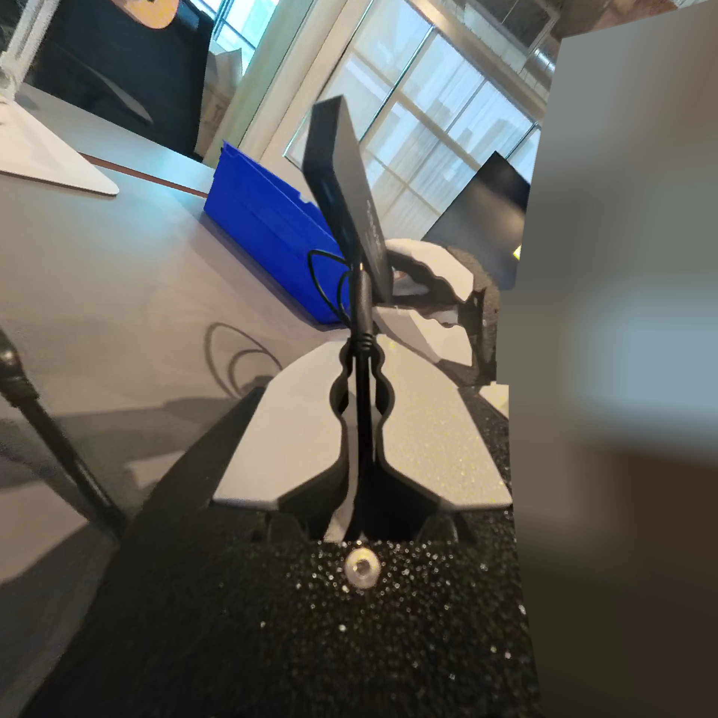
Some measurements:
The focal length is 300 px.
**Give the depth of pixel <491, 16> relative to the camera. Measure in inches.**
Around 98.2 inches.

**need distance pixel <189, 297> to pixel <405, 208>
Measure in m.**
4.196 metres or so.

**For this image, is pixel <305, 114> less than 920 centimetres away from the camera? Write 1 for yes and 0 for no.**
1

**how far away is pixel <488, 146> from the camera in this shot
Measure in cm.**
I'd say 357.1 centimetres.

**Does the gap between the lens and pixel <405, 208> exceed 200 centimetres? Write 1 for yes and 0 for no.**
1

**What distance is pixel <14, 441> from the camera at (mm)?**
About 119 millimetres.

